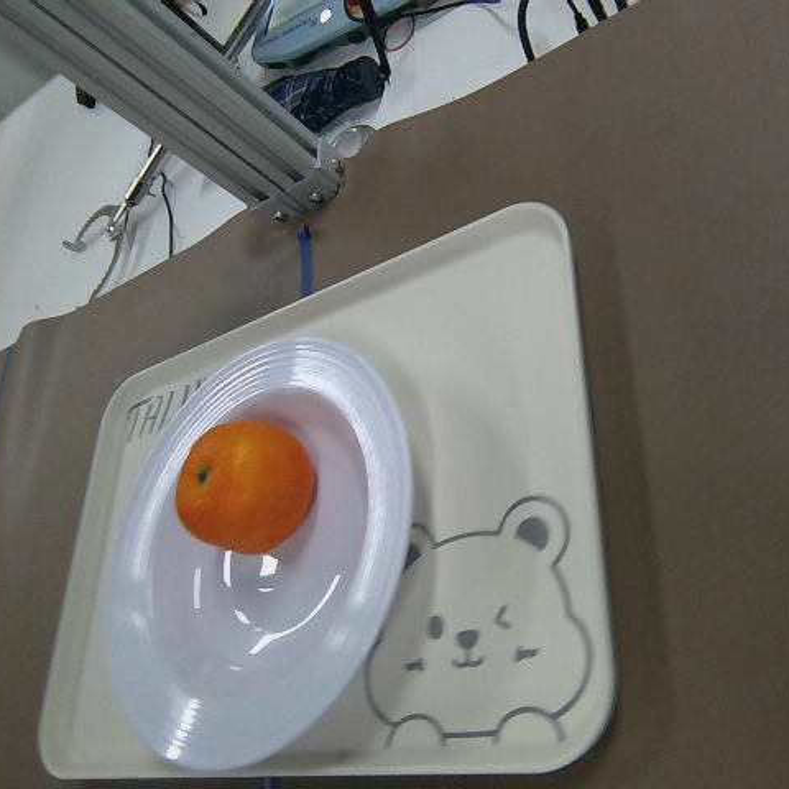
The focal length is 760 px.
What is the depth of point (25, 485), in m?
0.62
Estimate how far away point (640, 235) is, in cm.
36.5
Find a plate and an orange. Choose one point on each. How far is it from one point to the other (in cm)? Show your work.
Plate: pixel (232, 648), depth ≈ 42.4 cm
Orange: pixel (247, 475), depth ≈ 38.9 cm
Offset across the image ≈ 10.2 cm
Depth offset = 42.4 − 38.9 = 3.5 cm
Straight-line distance = √(offset across the image² + depth offset²) = √(10.2² + 3.5²) = 10.8 cm
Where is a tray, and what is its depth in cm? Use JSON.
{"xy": [489, 673], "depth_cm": 32.8}
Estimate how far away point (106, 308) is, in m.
0.65
